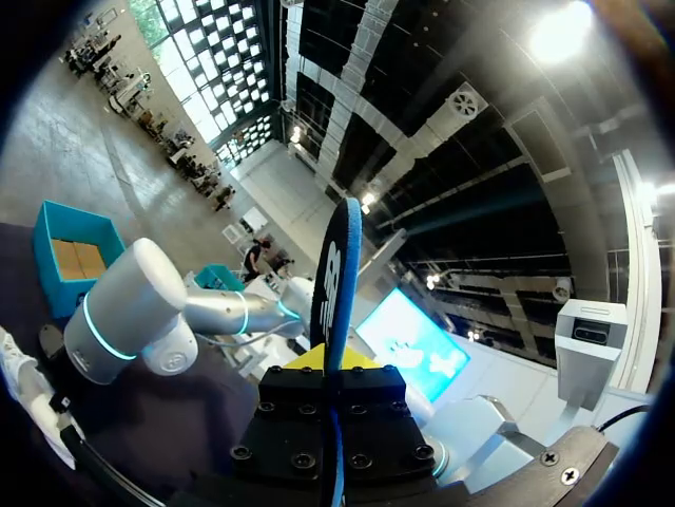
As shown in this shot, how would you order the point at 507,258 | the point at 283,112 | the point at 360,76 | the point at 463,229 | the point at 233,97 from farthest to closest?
the point at 283,112 → the point at 233,97 → the point at 463,229 → the point at 507,258 → the point at 360,76

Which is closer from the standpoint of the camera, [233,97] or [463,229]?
[463,229]

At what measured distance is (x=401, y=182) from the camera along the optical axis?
6.158 metres

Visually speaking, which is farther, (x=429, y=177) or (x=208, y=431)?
(x=429, y=177)

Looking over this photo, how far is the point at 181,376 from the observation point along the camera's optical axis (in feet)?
1.792

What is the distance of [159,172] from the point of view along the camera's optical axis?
4.554 m

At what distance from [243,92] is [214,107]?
118.8 centimetres

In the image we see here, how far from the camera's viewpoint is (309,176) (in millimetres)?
8404

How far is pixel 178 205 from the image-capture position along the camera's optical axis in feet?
15.075

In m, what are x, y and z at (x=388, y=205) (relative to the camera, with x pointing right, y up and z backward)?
(1.813, 1.828, -7.355)

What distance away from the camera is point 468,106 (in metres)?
2.937

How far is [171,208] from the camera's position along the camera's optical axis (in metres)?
3.984

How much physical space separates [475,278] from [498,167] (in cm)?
374.3

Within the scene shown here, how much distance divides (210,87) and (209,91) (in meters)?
0.162

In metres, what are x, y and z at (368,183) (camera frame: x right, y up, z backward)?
(1.105, 2.536, -7.151)

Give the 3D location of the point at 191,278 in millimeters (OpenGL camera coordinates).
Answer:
(-993, -133, -1304)

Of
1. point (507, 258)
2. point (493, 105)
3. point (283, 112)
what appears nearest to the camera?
point (493, 105)

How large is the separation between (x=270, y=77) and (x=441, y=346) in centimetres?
923.0

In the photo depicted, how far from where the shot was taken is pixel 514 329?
18.344 feet

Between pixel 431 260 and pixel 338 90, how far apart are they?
6166mm

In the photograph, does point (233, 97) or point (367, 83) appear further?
point (233, 97)

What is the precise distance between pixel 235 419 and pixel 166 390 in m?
0.285

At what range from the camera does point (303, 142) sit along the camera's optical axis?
8212 mm
